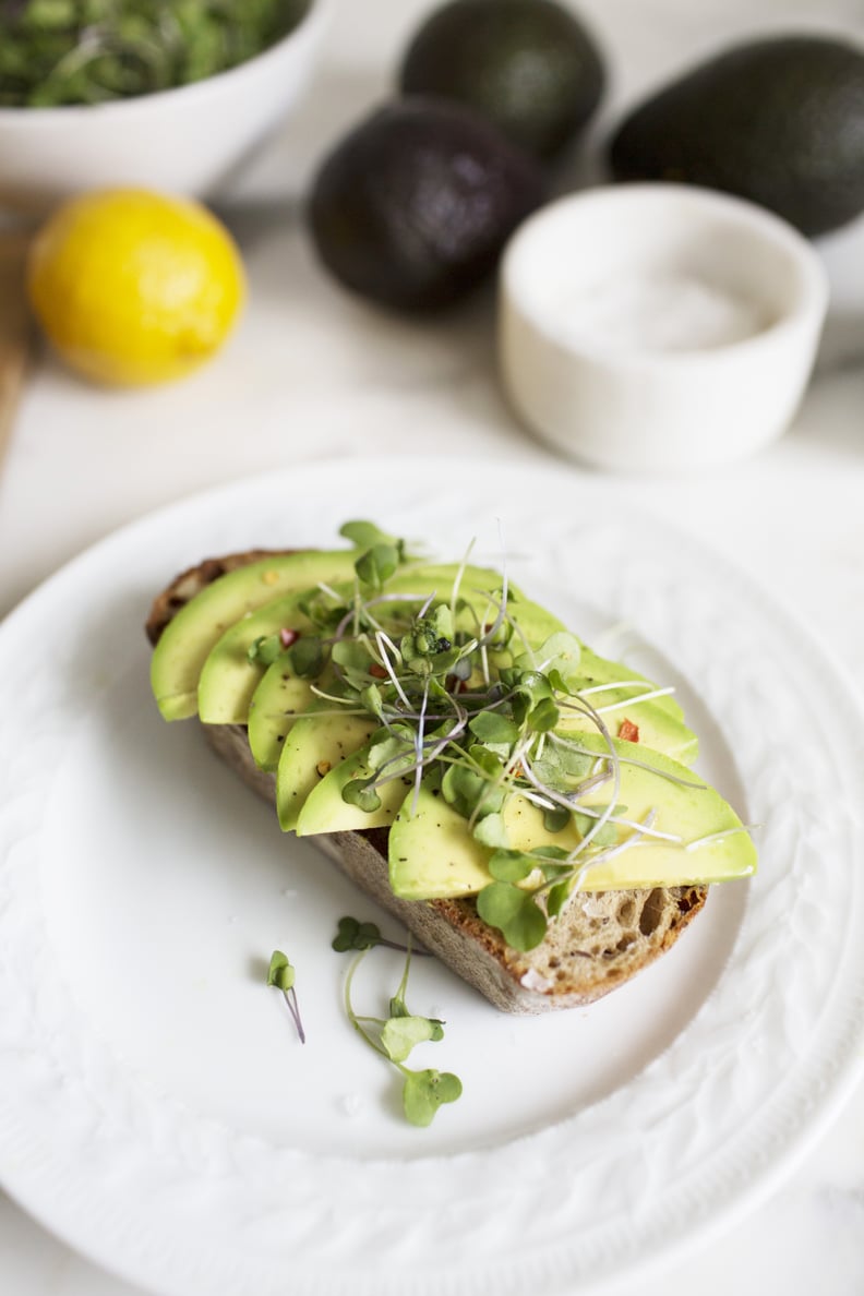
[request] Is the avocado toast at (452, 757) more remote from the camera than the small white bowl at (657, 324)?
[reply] No
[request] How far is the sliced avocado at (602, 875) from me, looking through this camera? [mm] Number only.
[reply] 366
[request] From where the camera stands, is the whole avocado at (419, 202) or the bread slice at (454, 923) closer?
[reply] bread slice
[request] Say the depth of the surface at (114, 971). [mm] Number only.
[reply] 393
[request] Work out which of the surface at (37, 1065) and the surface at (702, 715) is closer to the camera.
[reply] surface at (37, 1065)
